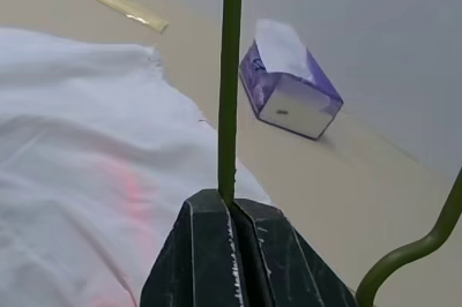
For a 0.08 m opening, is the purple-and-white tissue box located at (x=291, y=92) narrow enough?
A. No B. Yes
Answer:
A.
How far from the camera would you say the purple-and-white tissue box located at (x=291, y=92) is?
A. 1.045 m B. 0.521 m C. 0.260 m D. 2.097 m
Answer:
B.
